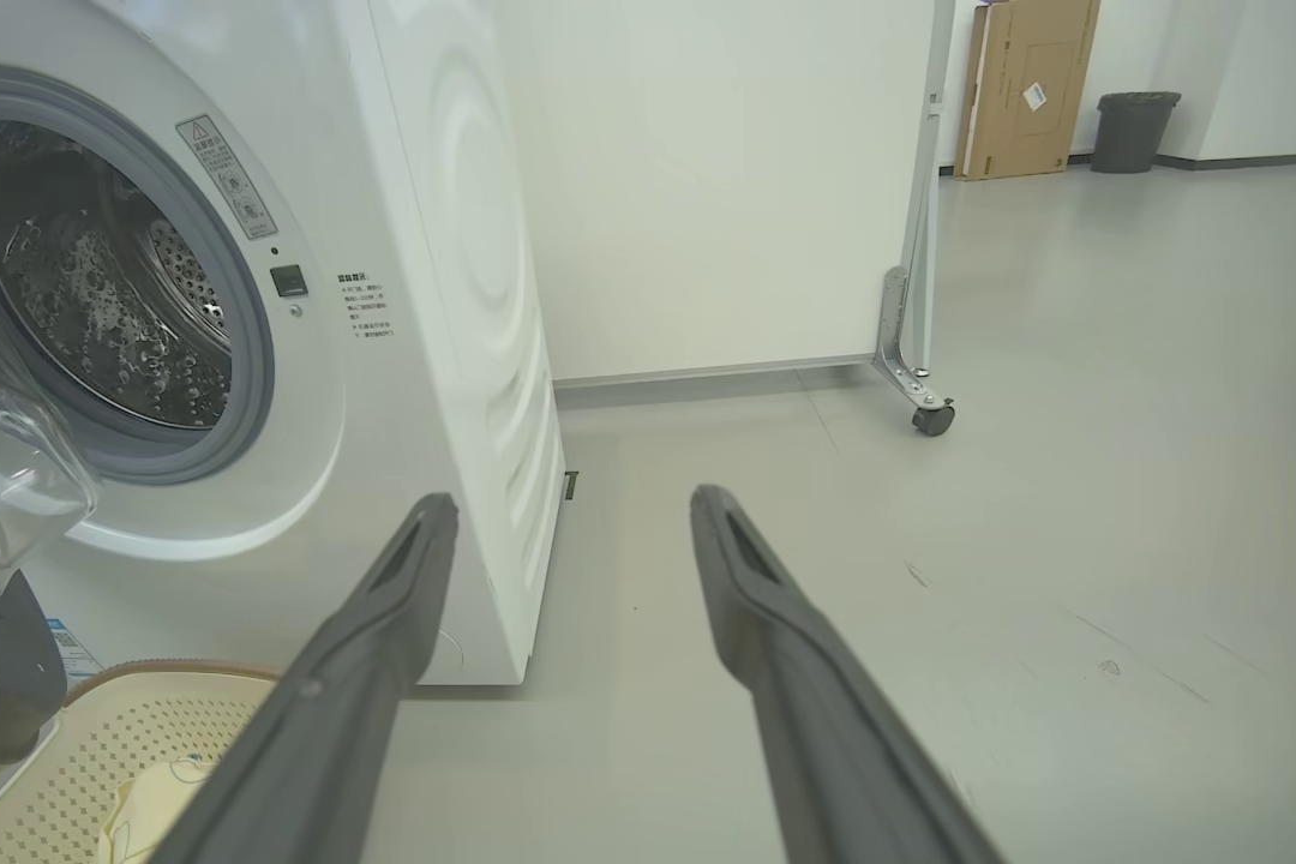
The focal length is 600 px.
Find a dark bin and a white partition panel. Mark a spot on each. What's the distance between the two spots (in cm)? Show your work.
Dark bin: pixel (1135, 131), depth ≈ 241.5 cm
White partition panel: pixel (744, 180), depth ≈ 95.4 cm
Gap across the image ≈ 227.5 cm
Depth gap = 241.5 − 95.4 = 146.1 cm
Distance = √(gap across the image² + depth gap²) = √(227.5² + 146.1²) = 270.4 cm
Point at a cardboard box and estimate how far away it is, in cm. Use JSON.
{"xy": [1029, 84], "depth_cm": 239.1}
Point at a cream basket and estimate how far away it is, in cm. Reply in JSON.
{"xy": [63, 768], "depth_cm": 52.5}
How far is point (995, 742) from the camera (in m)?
0.53
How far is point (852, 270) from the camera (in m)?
1.02
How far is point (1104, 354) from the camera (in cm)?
110.9
